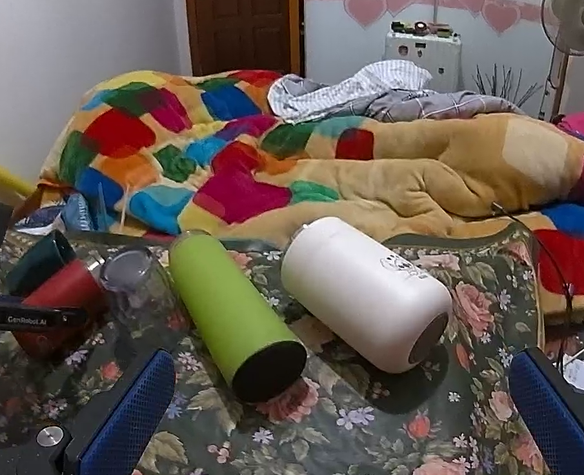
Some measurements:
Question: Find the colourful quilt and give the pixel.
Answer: (324,162)

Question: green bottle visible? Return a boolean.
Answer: True

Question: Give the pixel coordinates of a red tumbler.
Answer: (60,291)

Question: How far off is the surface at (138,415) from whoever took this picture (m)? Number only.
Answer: 0.092

